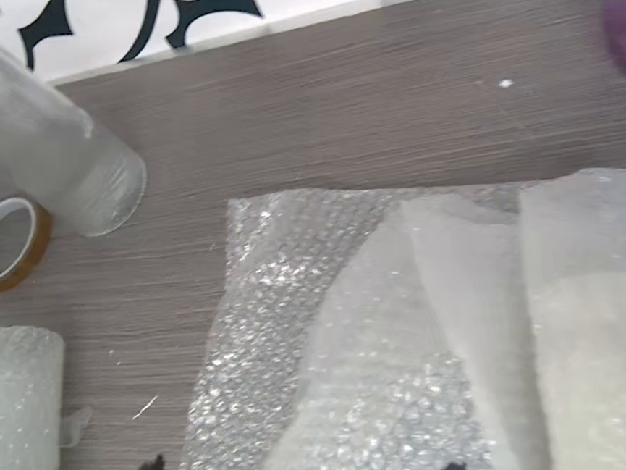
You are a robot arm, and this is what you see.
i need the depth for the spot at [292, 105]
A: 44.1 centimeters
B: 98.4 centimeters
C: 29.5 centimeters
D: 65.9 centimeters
A: 44.1 centimeters
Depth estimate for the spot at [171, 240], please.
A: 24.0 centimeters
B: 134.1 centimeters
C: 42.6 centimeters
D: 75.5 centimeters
C: 42.6 centimeters
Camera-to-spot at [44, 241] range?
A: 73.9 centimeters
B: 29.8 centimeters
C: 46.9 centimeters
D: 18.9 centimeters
C: 46.9 centimeters
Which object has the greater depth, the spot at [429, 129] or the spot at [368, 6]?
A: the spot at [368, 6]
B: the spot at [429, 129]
A: the spot at [368, 6]
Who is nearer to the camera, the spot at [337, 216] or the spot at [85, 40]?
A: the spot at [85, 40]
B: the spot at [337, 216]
B: the spot at [337, 216]
